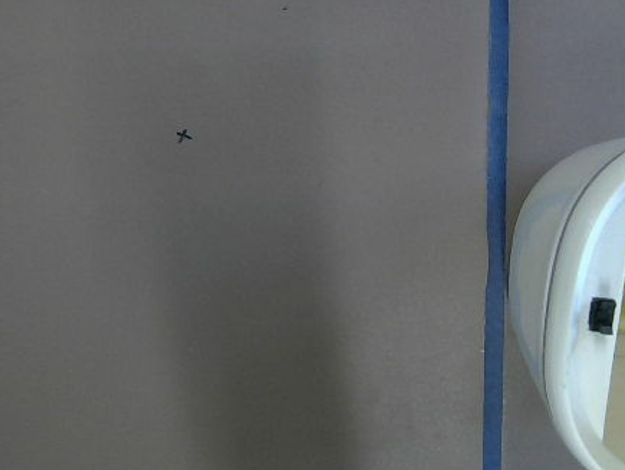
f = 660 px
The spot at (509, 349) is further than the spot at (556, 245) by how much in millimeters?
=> roughly 135 mm
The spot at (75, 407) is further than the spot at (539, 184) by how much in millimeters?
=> roughly 74 mm
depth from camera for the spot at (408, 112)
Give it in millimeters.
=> roughly 347 mm
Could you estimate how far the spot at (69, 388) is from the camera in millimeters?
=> roughly 392 mm
